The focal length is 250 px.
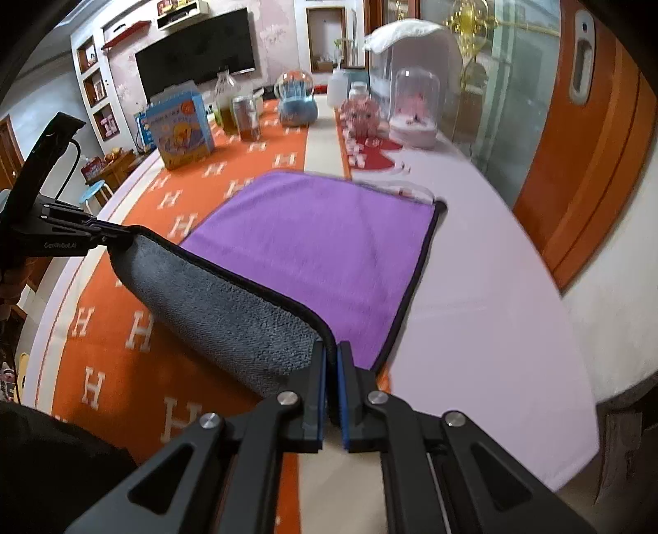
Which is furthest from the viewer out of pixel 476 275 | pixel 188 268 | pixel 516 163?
pixel 516 163

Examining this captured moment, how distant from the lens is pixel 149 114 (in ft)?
1.134

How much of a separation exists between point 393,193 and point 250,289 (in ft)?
0.868

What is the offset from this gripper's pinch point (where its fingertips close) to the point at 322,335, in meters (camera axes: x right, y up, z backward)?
(-0.005, 0.010, 0.008)

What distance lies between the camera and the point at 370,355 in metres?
0.200

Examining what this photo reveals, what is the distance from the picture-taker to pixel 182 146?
438 mm

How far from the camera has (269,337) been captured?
0.131 m

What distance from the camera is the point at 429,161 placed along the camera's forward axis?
410 mm

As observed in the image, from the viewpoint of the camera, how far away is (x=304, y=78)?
45.1 cm

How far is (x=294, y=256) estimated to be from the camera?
10.57 inches

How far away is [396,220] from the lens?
29.7cm

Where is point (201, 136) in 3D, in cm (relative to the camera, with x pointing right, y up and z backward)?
(-28.7, 32.6, -43.7)

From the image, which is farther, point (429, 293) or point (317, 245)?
point (317, 245)

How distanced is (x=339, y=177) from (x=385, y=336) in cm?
26.9

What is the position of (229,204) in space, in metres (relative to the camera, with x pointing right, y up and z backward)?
(-0.148, 0.114, -0.335)

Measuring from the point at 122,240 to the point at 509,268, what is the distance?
444 millimetres

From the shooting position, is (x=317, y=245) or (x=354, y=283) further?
(x=317, y=245)

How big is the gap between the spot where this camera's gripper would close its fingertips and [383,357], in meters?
0.084

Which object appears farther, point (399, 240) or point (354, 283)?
point (399, 240)

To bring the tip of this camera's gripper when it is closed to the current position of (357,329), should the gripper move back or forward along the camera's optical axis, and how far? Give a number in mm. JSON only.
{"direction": "forward", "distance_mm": 85}

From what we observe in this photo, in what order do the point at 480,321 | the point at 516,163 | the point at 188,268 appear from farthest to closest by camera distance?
1. the point at 516,163
2. the point at 480,321
3. the point at 188,268

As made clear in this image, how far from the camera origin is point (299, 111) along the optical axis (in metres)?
0.502

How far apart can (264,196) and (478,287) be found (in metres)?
0.302

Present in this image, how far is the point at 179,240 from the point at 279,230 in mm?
154

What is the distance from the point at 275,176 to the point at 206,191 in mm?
129

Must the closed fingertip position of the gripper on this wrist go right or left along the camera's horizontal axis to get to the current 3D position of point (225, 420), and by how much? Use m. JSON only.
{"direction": "left", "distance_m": 0.033}

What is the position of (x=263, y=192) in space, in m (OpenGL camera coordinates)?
(-0.099, 0.131, -0.344)
